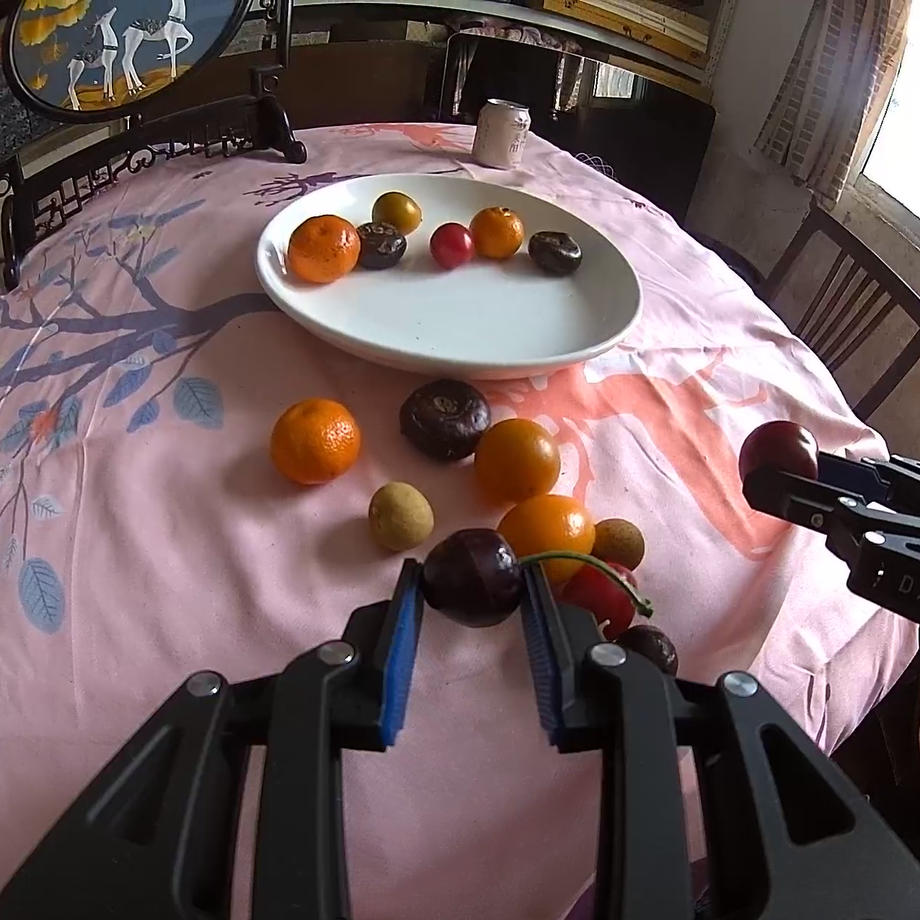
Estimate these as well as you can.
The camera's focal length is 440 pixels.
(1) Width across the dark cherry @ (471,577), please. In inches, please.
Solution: Close to 1.0 inches.
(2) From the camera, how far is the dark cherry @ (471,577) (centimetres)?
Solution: 11.0 centimetres, roughly.
